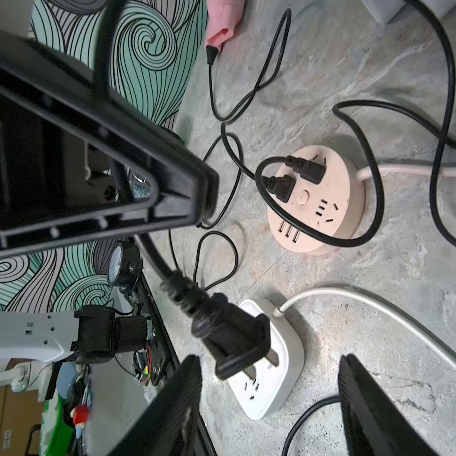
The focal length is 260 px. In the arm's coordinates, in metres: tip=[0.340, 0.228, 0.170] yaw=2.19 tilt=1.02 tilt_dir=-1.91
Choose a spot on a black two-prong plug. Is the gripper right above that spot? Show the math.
Black two-prong plug: at (236, 346)
Going straight down, the gripper lands at: (406, 340)
Gap right in the picture ≈ -0.015 m
Gap up in the picture ≈ 0.007 m, after correcting for the viewing angle (in raw pixels, the point is below the landing spot)
Picture right, in the arm's axes = (cos(yaw), sin(yaw)) = (cos(2.19), sin(2.19)) = (-0.580, 0.814)
Picture up, in the arm's axes = (-sin(yaw), cos(yaw)) = (-0.814, -0.580)
Move = gap right × picture right + gap up × picture up = -0.015 × (-0.580, 0.814) + 0.007 × (-0.814, -0.580) = (0.003, -0.016) m
New position = tip + move = (0.340, 0.228) + (0.003, -0.016) = (0.343, 0.212) m
Distance to move = √(0.003² + (-0.016)²) = 0.016 m
Lined up (within 0.02 m)? 0.016 < 0.02, so yes
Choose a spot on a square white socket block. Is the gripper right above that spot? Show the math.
Square white socket block: at (288, 338)
Going straight down, the gripper lands at: (406, 340)
Gap right in the picture ≈ -0.108 m
Gap up in the picture ≈ -0.004 m
Picture right, in the arm's axes = (cos(yaw), sin(yaw)) = (cos(2.19), sin(2.19)) = (-0.580, 0.814)
Picture up, in the arm's axes = (-sin(yaw), cos(yaw)) = (-0.814, -0.580)
Move = gap right × picture right + gap up × picture up = -0.108 × (-0.580, 0.814) + (-0.004) × (-0.814, -0.580) = (0.066, -0.086) m
New position = tip + move = (0.340, 0.228) + (0.066, -0.086) = (0.406, 0.142) m
Distance to move = √(0.066² + (-0.086)²) = 0.108 m
Lined up (within 0.02 m)? 0.108 ≥ 0.02, so no
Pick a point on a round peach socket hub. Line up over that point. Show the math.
Round peach socket hub: at (318, 198)
Going straight down, the gripper lands at: (406, 340)
Gap right in the picture ≈ -0.054 m
Gap up in the picture ≈ 0.122 m
Picture right, in the arm's axes = (cos(yaw), sin(yaw)) = (cos(2.19), sin(2.19)) = (-0.580, 0.814)
Picture up, in the arm's axes = (-sin(yaw), cos(yaw)) = (-0.814, -0.580)
Move = gap right × picture right + gap up × picture up = -0.054 × (-0.580, 0.814) + 0.122 × (-0.814, -0.580) = (-0.068, -0.115) m
New position = tip + move = (0.340, 0.228) + (-0.068, -0.115) = (0.272, 0.113) m
Distance to move = √((-0.068)² + (-0.115)²) = 0.134 m
Lined up already (within 0.02 m)? 0.134 ≥ 0.02, so no
